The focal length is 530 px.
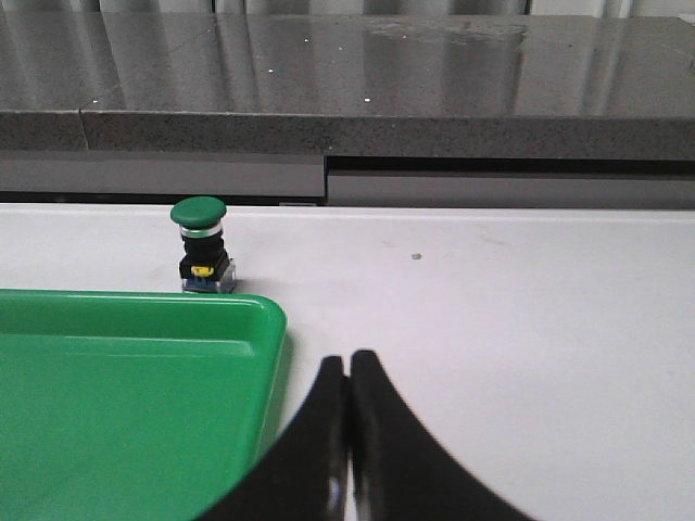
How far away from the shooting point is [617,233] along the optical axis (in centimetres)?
50.1

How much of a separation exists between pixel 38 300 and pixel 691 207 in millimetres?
591

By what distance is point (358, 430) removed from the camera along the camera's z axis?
0.086 m

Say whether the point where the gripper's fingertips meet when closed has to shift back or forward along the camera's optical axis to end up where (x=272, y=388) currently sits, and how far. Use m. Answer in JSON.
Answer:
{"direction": "forward", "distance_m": 0.188}

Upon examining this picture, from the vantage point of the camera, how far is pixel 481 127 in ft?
1.606

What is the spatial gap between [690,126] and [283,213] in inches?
14.99

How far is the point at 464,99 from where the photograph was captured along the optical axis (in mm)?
534

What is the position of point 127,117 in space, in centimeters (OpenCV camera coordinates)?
(-20.0, -12.0, 49.6)

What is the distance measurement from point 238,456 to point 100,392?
4.81 inches

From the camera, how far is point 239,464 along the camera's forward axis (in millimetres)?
255

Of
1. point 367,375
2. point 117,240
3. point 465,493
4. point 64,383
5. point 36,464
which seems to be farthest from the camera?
point 117,240

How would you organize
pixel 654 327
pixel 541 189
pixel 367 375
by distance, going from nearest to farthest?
pixel 367 375, pixel 654 327, pixel 541 189

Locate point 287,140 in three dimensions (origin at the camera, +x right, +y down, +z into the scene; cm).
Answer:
(-5.4, -10.1, 50.3)

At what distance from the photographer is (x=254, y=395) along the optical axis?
11.62 inches

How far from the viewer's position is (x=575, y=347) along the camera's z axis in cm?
36.7

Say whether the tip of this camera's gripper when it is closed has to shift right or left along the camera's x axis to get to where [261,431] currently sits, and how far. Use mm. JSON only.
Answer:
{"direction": "left", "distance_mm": 46}

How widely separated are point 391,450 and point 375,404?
14 mm

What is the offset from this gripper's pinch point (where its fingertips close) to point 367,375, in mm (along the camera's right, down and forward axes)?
(1, -8, -16)

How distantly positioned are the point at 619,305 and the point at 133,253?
1.314 ft

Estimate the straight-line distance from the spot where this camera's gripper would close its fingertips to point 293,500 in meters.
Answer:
0.053

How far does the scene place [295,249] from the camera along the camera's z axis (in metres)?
0.478

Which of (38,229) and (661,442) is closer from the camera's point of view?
(661,442)

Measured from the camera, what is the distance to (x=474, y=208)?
54.6cm

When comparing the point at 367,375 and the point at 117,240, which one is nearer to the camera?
the point at 367,375

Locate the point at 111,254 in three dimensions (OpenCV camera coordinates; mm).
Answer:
(-204, 6, 470)

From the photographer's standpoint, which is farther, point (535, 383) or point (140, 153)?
point (140, 153)

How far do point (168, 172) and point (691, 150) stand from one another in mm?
497
